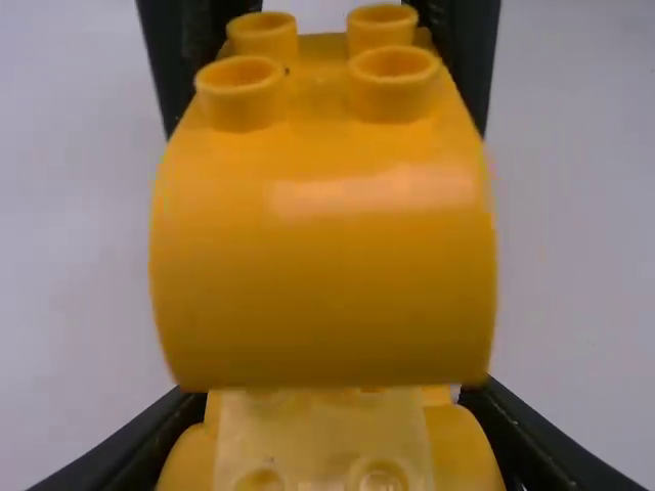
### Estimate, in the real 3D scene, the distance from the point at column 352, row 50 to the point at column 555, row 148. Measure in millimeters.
129

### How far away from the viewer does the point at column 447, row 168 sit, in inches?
1.8

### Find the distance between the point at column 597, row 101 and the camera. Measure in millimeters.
178

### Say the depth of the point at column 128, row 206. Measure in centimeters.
15.4

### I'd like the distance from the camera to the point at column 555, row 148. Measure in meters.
0.159

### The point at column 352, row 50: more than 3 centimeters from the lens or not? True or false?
true

